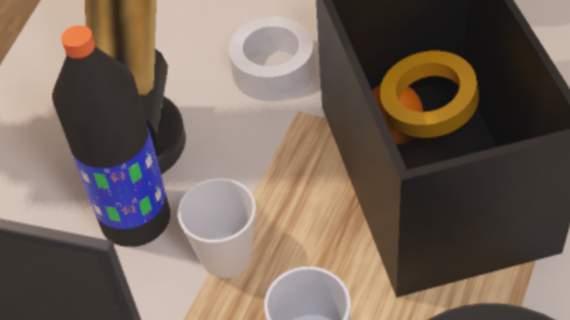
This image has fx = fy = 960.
### Under 0.49 m from the camera, the mug near <312, 316>? True or false?
False.

### How far from the camera would you say the cup near <220, 219> is?
Around 1.127 m.

### Is it the case that point <41, 249> is closer to the camera than point <452, 237>? True or false?
True.

### How far into the scene is point <177, 237>, counting from the camera?
Around 1.152 m.

### Work out how far point <404, 75> is from the camera's viewpoint.
Around 1.145 m.

### What is the Euclidean distance between the mug near <312, 316> and the cup near <220, 219>?
Around 0.160 m.

### From the camera, how far is point <479, 3>?
Around 1.133 m.

### What's the as-the-crow-flies distance from point <452, 237> to point <404, 75>?
Around 0.228 m.

